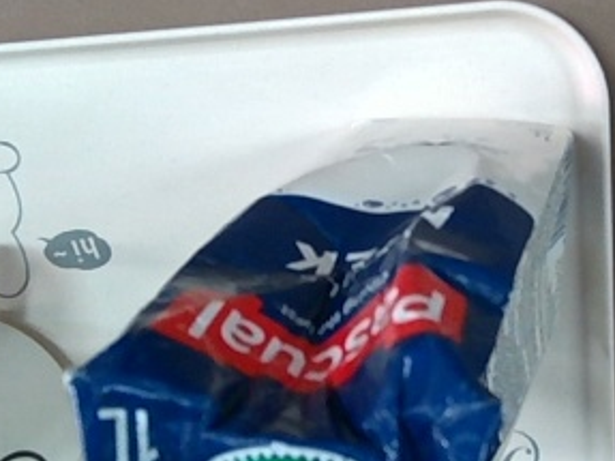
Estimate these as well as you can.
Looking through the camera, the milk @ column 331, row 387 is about five inches away.
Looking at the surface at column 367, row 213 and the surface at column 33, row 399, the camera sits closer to the surface at column 367, row 213.
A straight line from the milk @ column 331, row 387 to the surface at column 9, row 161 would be ten inches long.
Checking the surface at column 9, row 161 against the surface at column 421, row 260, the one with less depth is the surface at column 421, row 260.
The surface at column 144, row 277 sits thirteen inches from the camera.
